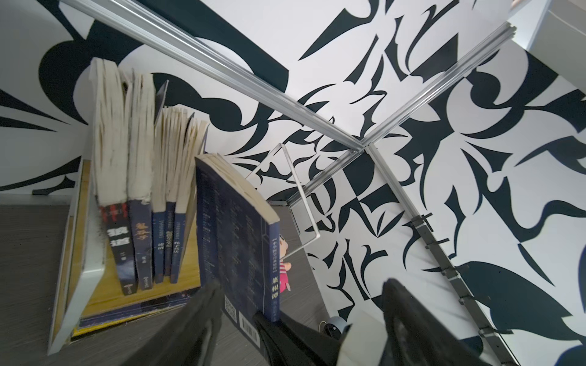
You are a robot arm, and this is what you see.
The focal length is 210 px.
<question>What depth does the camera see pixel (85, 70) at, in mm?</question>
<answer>Pixel (85, 70) lies at roughly 290 mm from the camera.</answer>
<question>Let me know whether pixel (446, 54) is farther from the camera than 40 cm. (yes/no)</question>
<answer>yes</answer>
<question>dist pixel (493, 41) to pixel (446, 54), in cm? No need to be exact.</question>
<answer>Between pixel (493, 41) and pixel (446, 54), the distance is 16 cm.</answer>
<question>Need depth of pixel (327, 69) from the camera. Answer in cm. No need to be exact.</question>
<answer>Seen from the camera, pixel (327, 69) lies at a depth of 46 cm.</answer>
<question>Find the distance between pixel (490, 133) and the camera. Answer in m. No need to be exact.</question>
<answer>Pixel (490, 133) appears at a camera distance of 0.61 m.</answer>
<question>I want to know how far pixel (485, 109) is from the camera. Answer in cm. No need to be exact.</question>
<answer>Pixel (485, 109) appears at a camera distance of 62 cm.</answer>
